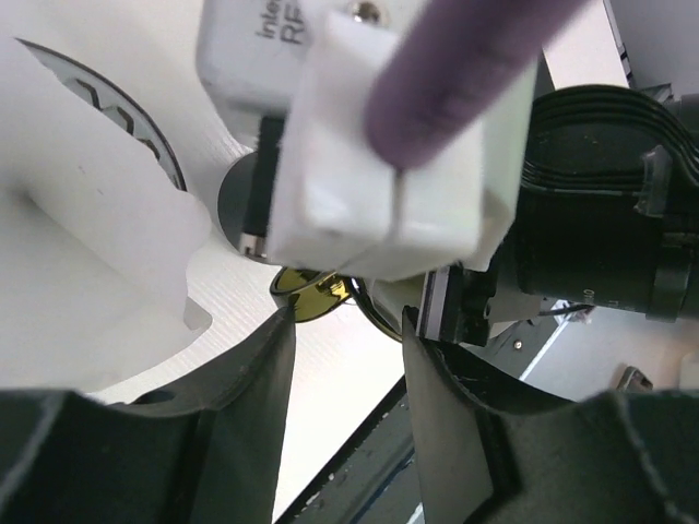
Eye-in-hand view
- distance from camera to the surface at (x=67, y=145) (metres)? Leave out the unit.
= 0.135
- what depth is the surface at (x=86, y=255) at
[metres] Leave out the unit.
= 0.164
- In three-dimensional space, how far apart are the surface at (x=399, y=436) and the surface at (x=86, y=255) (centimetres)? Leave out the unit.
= 35.8
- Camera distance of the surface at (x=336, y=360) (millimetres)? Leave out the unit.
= 389
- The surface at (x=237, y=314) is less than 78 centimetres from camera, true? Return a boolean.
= True
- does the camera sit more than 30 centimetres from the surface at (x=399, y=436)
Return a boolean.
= True
